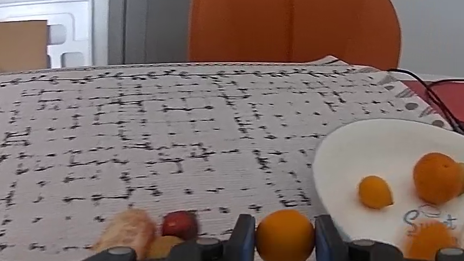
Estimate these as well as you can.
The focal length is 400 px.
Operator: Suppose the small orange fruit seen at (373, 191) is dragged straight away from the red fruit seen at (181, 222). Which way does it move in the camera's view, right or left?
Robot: right
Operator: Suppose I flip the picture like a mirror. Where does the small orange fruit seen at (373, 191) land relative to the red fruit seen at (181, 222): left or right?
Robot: left
